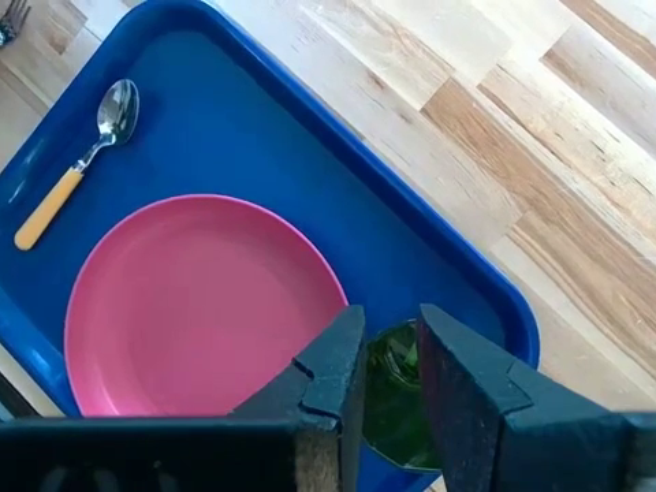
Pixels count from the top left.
Looking at this photo, what's the depth of the spot at pixel (454, 372)? Answer in cm. Digits only.
7.6
How far away does the spot at pixel (622, 90) sit from the point where this was shot? Answer in cm. Digits only.
32.6
Okay, how far behind the spot at pixel (474, 379) does the spot at pixel (7, 316) sit? Answer in cm. Digits only.
36.9
Taking depth into account, what's the distance between the spot at pixel (588, 345) and the spot at pixel (622, 90)? Answer in cm. Digits only.
19.9
Let me know the depth of the spot at pixel (360, 269). Answer in cm. Digits only.
37.3
For this image, determine the depth of the spot at pixel (588, 345). Answer in cm. Digits only.
33.7
Quick one: depth of the spot at pixel (474, 353)? Answer in cm. Digits only.
7.6
Give the 3D distance separating the spot at pixel (474, 379) and the spot at pixel (454, 372). Answer in cm. Digits only.
0.9
